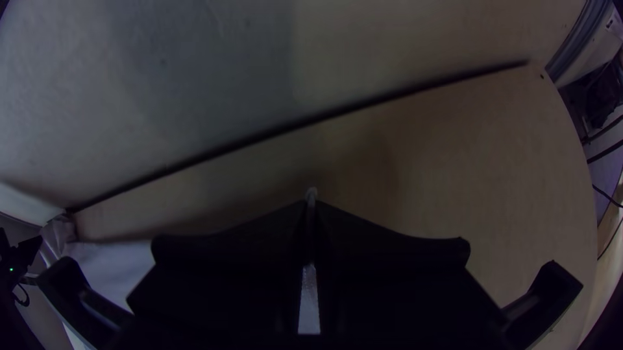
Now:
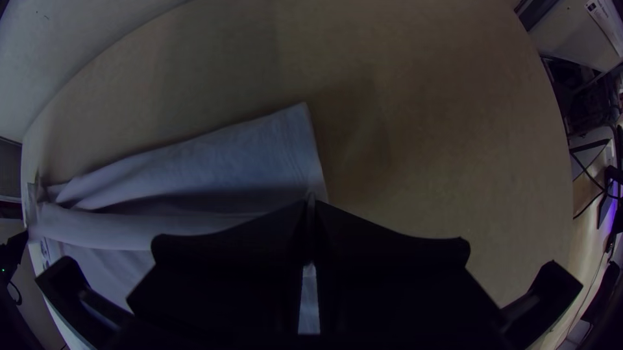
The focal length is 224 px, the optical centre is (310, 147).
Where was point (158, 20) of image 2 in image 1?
[153, 188]
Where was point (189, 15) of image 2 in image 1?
[189, 197]
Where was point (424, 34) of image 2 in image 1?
[481, 214]
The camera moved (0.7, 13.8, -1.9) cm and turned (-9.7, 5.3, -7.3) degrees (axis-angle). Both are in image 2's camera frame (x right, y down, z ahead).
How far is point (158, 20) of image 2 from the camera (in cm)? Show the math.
Same point in image 1: (153, 188)
Lens distortion: too large to triangulate
Depth by eye ~ 18.2 cm
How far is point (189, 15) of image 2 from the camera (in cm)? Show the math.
Same point in image 1: (189, 197)
Lens distortion: too large to triangulate
Depth by eye ~ 17.7 cm
